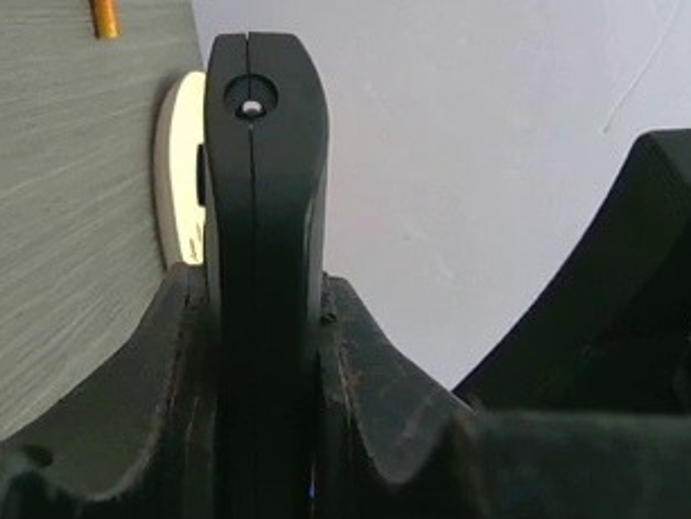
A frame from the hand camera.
[request] what depth is the remote control at (x=265, y=181) at
[cm] Number only.
[reply] 8.9
[request] what depth is pixel (x=50, y=141) at
[cm] Number only.
[reply] 40.2
[request] what depth is pixel (x=669, y=174) at
[cm] Number only.
[reply] 15.0
[request] what depth is pixel (x=190, y=247) at
[cm] Number only.
[reply] 56.1
[request] what depth is pixel (x=572, y=138) at
[cm] Number only.
[reply] 72.4
[request] what depth is pixel (x=35, y=41) at
[cm] Number only.
[reply] 39.8
